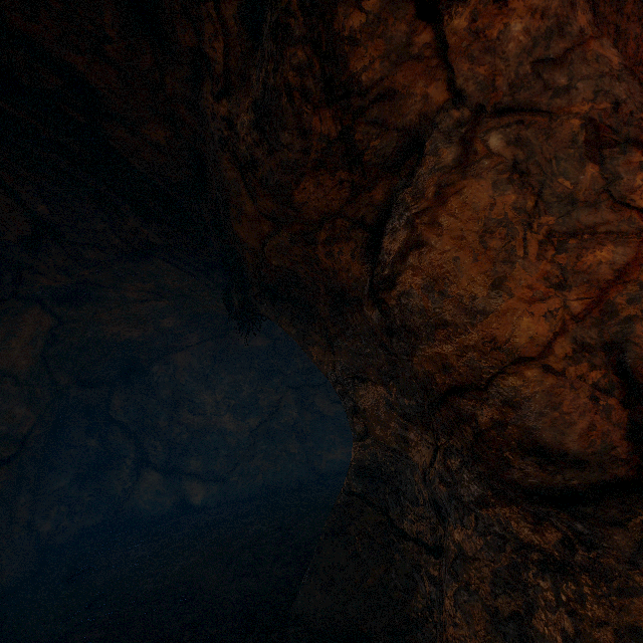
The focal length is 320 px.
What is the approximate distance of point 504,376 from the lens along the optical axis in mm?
1492

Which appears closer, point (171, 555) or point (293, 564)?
point (293, 564)

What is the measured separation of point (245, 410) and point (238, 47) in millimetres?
8342

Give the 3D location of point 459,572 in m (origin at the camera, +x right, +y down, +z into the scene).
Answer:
(0.87, 1.59, 2.04)

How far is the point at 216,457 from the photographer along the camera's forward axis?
8477mm

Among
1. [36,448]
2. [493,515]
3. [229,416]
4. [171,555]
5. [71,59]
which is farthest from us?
[229,416]

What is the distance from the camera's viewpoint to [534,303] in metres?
1.44

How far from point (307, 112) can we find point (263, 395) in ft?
27.1

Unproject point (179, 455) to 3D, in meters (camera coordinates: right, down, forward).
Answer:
(-3.74, 3.53, 8.45)

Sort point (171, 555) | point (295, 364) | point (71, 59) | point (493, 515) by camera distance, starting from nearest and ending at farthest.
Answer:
1. point (493, 515)
2. point (71, 59)
3. point (171, 555)
4. point (295, 364)

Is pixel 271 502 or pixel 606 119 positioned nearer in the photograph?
pixel 606 119

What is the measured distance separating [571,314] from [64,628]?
5.99 meters

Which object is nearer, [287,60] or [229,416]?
[287,60]

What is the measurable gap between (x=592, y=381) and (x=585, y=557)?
2.68 feet

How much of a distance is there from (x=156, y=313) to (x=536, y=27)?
716cm

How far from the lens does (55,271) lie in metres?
4.59

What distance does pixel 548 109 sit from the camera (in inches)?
59.0

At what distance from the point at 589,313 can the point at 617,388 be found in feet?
1.12

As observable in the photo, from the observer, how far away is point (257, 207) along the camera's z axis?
254 cm

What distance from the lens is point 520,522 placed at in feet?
5.73

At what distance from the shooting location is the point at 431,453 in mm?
2688

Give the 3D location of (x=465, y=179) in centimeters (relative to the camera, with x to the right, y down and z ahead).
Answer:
(70, -69, 156)

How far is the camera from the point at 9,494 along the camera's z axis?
5.64m
